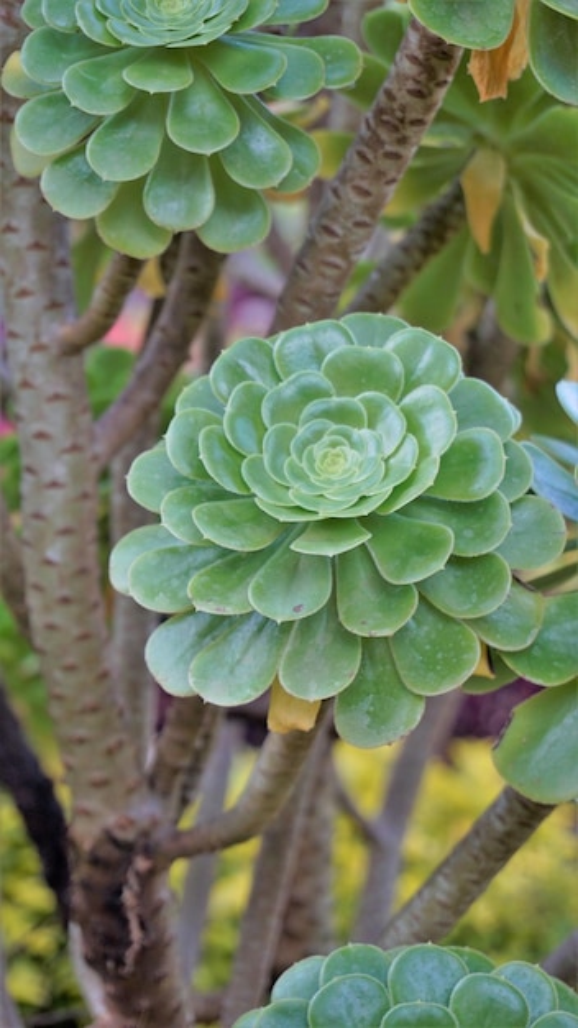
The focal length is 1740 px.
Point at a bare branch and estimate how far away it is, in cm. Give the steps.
Pixel: (368, 174)
Endpoints: (279, 329), (437, 36)
Span in pixels = sqrt((437 - 279)^2 + (329 - 36)^2) = 333 px
Real span ≈ 15.2 cm
Distance = focal length * real span / span in pixels = 1740 * 15.2 / 333 = 79.4 cm
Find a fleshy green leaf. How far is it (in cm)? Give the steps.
Pixel: (376, 702)
Endpoints: (370, 748), (383, 639)
Span in pixels = sqrt((383 - 370)^2 + (748 - 639)^2) = 110 px
Real span ≈ 4.4 cm
Distance = focal length * real span / span in pixels = 1740 * 4.4 / 110 = 69.6 cm
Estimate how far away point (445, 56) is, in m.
0.742
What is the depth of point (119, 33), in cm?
74.6
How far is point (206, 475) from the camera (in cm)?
73.4
